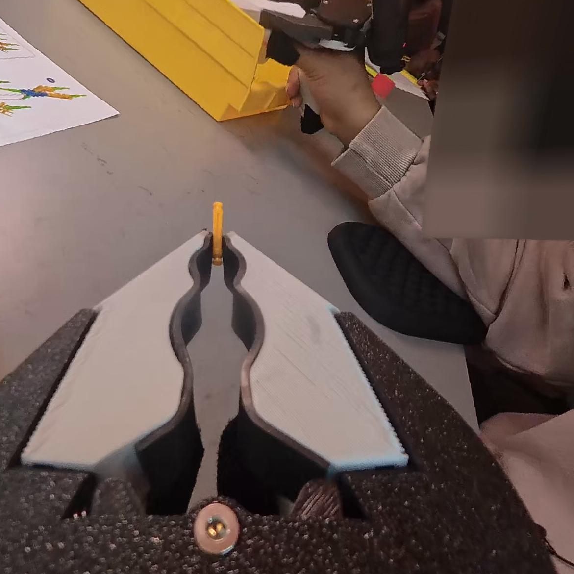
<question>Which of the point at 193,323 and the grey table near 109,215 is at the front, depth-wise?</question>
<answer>The point at 193,323</answer>
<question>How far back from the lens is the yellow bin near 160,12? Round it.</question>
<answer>38 centimeters</answer>
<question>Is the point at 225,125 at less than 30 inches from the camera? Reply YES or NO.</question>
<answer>YES</answer>
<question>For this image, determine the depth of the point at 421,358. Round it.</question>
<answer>36 centimeters</answer>
